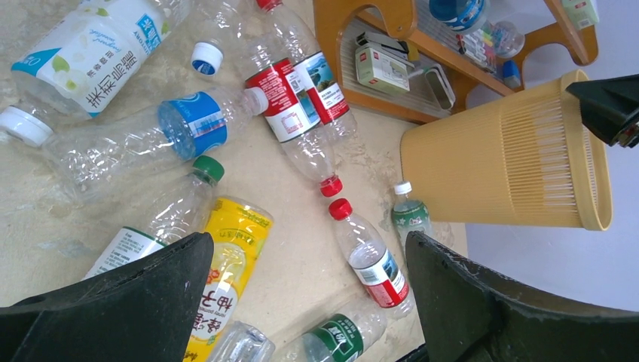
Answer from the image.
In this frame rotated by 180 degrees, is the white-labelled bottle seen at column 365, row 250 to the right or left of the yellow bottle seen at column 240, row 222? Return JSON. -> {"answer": "left"}
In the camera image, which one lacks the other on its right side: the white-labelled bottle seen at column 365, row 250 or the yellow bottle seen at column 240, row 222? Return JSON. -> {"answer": "the white-labelled bottle"}
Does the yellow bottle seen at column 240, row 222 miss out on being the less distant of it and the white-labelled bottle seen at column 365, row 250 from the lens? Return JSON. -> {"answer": "no"}
